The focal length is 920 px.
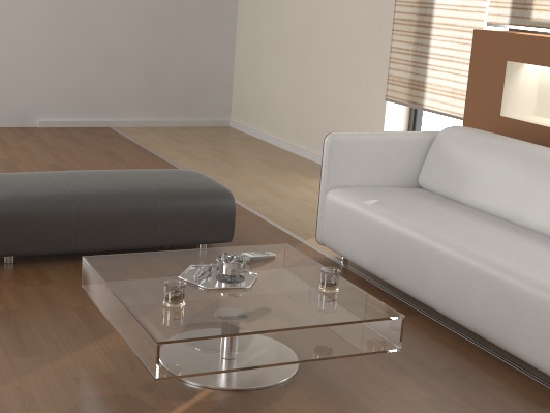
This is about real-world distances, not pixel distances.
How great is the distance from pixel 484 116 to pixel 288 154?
253 cm

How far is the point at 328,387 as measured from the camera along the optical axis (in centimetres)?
329

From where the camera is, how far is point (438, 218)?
4.26m

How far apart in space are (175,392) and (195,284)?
40 cm

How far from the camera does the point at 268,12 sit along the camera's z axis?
8.18m

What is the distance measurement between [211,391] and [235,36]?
20.0 ft

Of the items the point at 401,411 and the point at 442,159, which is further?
the point at 442,159

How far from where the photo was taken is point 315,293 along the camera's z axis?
3349 millimetres

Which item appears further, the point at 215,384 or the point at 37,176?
the point at 37,176

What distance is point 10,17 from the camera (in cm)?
784

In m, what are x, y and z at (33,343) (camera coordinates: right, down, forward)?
(-0.92, 0.52, 3.46)

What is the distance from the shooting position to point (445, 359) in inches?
143

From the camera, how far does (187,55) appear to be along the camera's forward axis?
28.4 feet

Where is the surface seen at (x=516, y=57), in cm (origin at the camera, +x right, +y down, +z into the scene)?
(135, -84, 518)

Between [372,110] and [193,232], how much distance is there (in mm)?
2493

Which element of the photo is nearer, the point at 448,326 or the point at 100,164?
the point at 448,326

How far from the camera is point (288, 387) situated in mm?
3260

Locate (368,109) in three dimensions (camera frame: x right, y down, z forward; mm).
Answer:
(686, -715, 6760)

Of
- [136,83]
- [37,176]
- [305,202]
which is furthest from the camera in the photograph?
[136,83]

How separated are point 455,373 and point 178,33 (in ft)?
18.9

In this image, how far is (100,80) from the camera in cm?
833

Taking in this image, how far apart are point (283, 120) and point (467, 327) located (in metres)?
4.44

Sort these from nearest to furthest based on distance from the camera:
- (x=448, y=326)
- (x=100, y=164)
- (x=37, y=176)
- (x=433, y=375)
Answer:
(x=433, y=375), (x=448, y=326), (x=37, y=176), (x=100, y=164)
